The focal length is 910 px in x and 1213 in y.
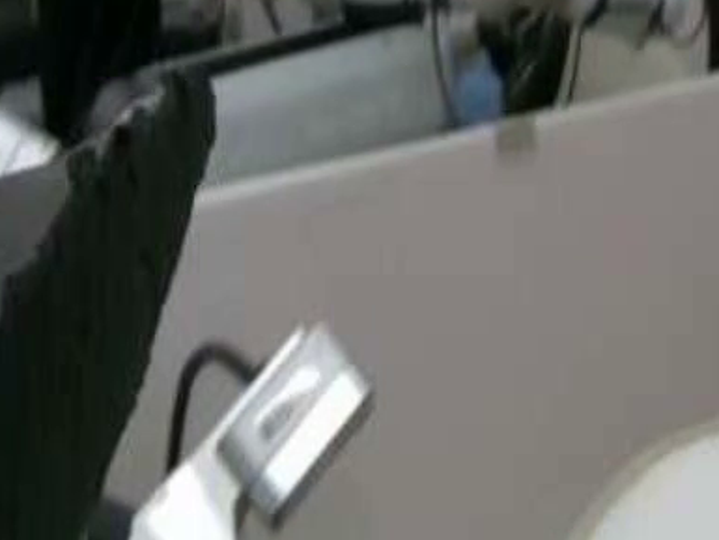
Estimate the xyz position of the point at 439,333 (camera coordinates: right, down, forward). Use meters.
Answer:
(0.082, 0.046, 0.897)

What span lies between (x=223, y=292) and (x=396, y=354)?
17.3 centimetres

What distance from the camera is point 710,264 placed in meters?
1.009

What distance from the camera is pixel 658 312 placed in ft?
3.260

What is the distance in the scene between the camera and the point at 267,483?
0.299 m

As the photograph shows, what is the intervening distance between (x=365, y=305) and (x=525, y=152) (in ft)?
0.639

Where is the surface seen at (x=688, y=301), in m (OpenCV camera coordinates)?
(0.378, 0.030, 1.006)

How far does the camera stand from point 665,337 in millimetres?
1003

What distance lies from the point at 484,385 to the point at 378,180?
8.13 inches

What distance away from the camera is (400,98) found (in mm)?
1316

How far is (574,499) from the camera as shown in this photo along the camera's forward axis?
99.7 cm

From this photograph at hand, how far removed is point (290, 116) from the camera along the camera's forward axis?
1.270 m

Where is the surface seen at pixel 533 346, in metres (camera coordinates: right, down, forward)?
(0.183, 0.060, 0.940)

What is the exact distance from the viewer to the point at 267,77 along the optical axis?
50.67 inches

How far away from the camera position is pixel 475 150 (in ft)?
2.835
